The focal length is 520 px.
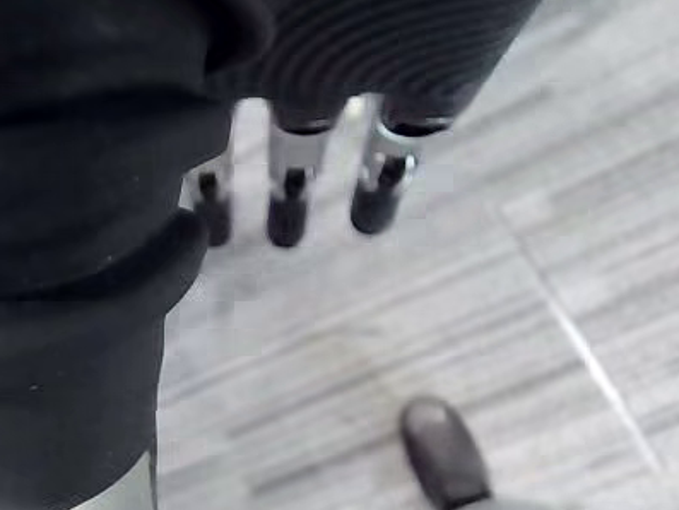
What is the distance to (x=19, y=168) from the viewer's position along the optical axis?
0.045 m

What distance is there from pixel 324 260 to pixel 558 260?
0.850ft

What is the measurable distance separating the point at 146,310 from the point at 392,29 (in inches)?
2.23

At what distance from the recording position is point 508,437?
59.1cm

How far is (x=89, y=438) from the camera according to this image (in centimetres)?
6.3

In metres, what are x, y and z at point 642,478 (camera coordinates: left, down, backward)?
(-0.293, 0.220, -0.574)

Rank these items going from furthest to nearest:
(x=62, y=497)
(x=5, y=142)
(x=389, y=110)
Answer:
1. (x=389, y=110)
2. (x=62, y=497)
3. (x=5, y=142)

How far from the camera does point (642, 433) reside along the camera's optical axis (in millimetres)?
582

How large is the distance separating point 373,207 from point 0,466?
142mm

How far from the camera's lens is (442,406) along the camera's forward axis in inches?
23.62

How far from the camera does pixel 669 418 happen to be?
583mm

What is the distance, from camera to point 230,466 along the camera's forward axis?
1.987 feet

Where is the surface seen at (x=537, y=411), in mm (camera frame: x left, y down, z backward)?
(-204, 165, -594)

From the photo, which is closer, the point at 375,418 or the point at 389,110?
the point at 389,110

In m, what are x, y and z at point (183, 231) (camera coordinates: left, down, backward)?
(0.021, -0.003, -0.068)

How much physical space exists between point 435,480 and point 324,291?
231mm

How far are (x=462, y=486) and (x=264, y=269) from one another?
1.047 feet

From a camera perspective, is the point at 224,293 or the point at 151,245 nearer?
the point at 151,245

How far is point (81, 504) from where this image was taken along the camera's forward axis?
0.068 metres

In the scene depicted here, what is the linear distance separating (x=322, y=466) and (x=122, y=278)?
58.9 centimetres

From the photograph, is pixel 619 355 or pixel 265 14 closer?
pixel 265 14

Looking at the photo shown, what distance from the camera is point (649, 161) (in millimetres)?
639

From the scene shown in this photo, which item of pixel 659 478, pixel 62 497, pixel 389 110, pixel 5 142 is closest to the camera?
pixel 5 142
